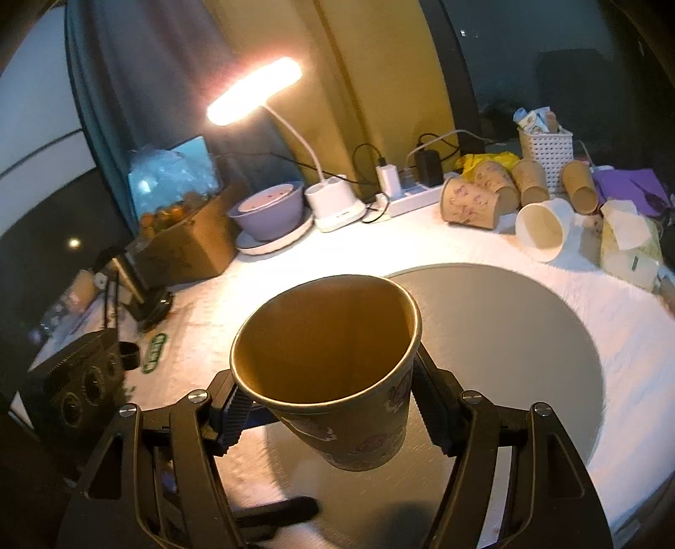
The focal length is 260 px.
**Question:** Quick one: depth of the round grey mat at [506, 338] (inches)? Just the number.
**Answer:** 7.5

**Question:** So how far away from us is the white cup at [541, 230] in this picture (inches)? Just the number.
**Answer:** 9.2

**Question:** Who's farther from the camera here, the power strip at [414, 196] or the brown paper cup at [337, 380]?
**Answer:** power strip

